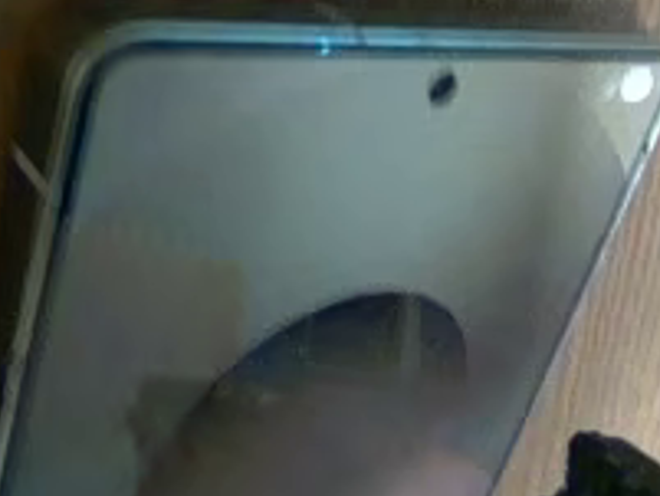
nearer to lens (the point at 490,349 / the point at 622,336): the point at 490,349
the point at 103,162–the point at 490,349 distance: 0.07 m
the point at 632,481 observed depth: 0.09 m
